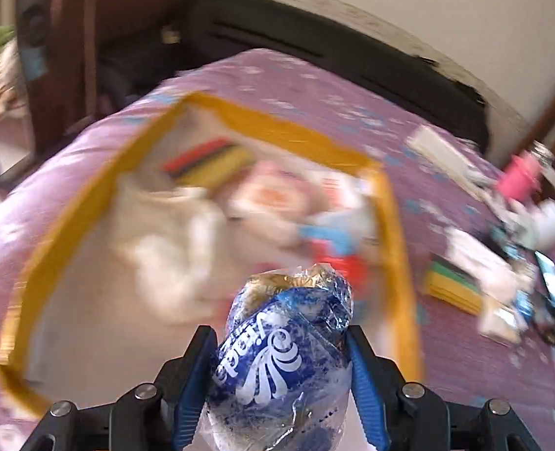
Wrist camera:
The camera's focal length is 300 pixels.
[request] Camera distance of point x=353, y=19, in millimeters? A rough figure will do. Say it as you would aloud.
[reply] One thousand three hundred sixty-one millimetres.
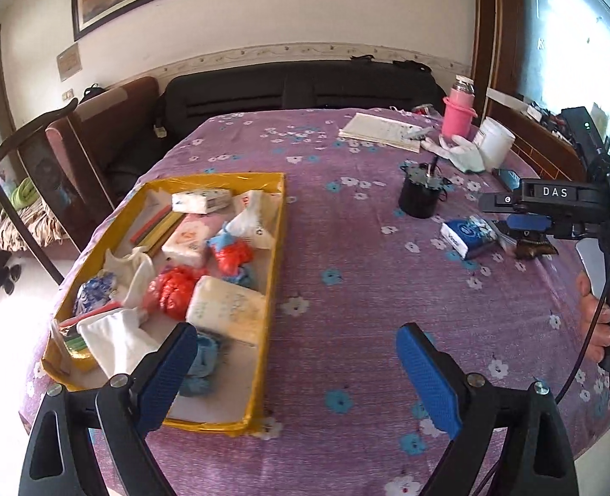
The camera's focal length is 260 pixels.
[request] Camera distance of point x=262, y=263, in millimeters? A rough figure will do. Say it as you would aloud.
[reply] Two hundred seventy-two millimetres.
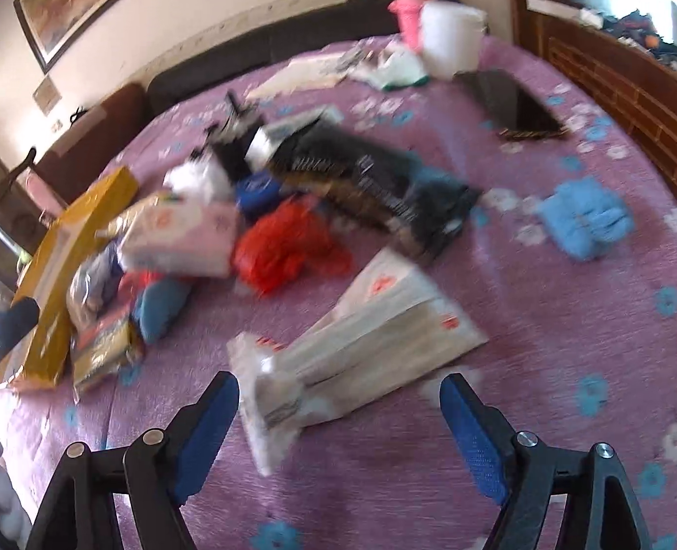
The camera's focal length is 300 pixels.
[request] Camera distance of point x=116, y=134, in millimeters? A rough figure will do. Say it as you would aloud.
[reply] One thousand one hundred ninety-four millimetres.
